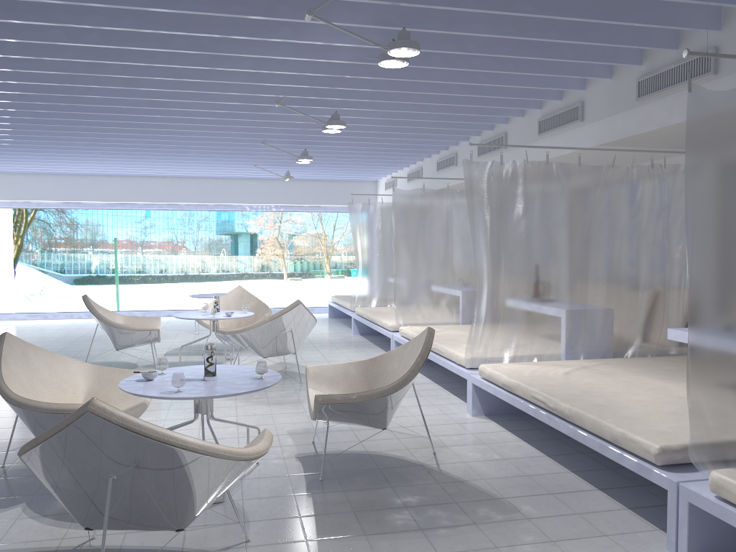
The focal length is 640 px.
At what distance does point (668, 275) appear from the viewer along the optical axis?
5.06 m

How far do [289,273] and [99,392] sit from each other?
31.4ft

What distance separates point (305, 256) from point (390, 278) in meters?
4.62

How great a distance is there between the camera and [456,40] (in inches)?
158

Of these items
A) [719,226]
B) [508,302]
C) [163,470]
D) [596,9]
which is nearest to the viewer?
[163,470]

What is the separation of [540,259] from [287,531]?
2.86 metres

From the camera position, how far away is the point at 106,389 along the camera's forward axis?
381cm

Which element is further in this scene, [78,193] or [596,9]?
[78,193]

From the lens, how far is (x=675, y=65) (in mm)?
3950

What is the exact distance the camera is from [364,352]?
7.45 metres

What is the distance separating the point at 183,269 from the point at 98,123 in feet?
21.6

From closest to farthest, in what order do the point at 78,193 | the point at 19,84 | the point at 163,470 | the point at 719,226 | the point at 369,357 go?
the point at 163,470 < the point at 719,226 < the point at 19,84 < the point at 369,357 < the point at 78,193

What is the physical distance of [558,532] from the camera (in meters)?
2.74

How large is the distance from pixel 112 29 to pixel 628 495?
12.2 feet

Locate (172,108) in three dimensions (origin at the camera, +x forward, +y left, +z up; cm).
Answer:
(566, 173, 148)

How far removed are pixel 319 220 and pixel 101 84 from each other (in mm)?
8616

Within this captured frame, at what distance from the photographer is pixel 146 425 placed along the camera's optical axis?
203cm

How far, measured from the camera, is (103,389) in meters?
3.81

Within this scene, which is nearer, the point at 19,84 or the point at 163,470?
the point at 163,470

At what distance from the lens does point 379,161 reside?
9.30 m

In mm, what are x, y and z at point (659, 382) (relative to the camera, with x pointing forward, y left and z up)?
(3867, -1768, -648)

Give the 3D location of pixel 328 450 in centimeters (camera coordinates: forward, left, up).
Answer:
(386, 24, -105)

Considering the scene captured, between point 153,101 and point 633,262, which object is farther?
point 153,101
